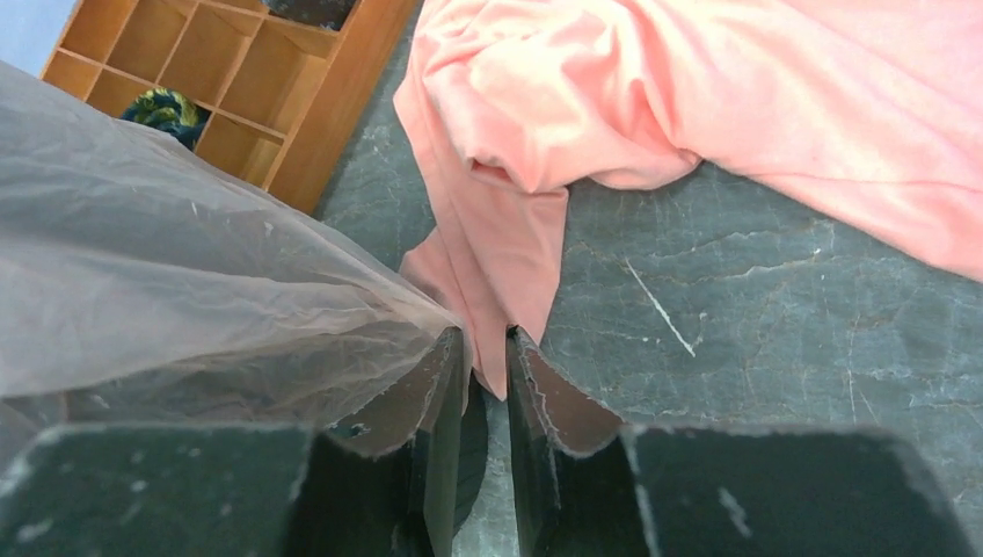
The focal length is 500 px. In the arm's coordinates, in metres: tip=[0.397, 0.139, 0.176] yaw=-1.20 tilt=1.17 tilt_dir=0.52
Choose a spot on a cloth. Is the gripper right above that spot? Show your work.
Cloth: at (817, 93)
Spot straight below the gripper: (576, 373)
Gap right in the picture ≈ 0.143 m
Gap up in the picture ≈ 0.146 m
Picture right, in the arm's axes = (cos(yaw), sin(yaw)) = (cos(-1.20), sin(-1.20)) = (0.362, -0.932)
Picture up, in the arm's axes = (-sin(yaw), cos(yaw)) = (0.932, 0.362)
Move = gap right × picture right + gap up × picture up = 0.143 × (0.362, -0.932) + 0.146 × (0.932, 0.362) = (0.188, -0.080) m
New position = tip + move = (0.397, 0.139) + (0.188, -0.080) = (0.585, 0.059) m
Distance to move = √(0.188² + (-0.080)²) = 0.204 m
Lined up (within 0.02 m)? 0.204 ≥ 0.02, so no
